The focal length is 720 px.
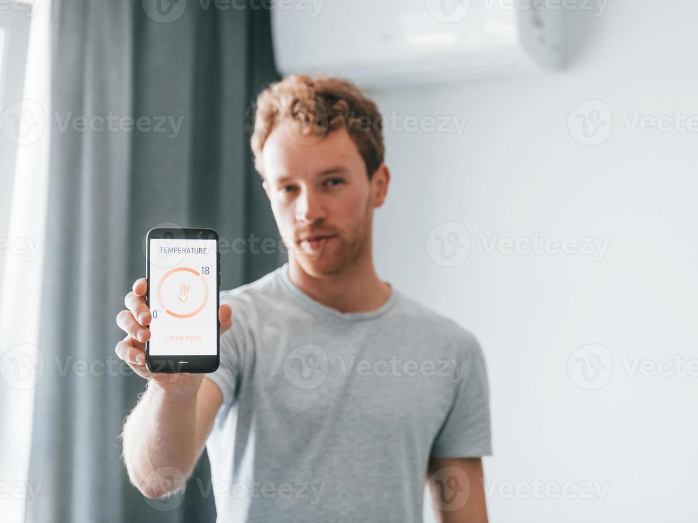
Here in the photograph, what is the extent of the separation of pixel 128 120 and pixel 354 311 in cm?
76

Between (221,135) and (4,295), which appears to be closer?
(4,295)

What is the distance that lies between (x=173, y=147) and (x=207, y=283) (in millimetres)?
940

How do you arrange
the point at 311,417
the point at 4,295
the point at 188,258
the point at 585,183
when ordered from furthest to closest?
the point at 585,183 > the point at 4,295 > the point at 311,417 > the point at 188,258

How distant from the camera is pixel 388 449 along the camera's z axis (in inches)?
44.3

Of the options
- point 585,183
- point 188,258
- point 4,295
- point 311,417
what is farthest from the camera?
point 585,183

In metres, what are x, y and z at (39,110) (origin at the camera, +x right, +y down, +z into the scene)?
(-0.66, -0.32, 1.52)

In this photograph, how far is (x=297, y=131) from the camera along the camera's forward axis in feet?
3.87

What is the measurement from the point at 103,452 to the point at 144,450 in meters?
0.69

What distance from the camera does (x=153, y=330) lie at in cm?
84

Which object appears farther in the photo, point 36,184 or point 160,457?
point 36,184

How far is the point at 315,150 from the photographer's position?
118 cm

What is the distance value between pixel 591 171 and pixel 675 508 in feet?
2.67

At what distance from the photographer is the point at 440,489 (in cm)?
124

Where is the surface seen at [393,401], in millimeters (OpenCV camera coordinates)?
(71, 222, 1147)

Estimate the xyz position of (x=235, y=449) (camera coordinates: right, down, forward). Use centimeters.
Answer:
(-17, 28, 109)

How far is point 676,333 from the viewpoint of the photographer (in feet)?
5.52

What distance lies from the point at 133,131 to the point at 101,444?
702mm

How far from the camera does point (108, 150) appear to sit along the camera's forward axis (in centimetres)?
159

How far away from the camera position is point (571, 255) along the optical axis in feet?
5.92

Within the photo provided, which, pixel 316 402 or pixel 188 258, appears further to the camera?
pixel 316 402

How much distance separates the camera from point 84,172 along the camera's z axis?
5.10 ft

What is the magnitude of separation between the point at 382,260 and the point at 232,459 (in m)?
1.08
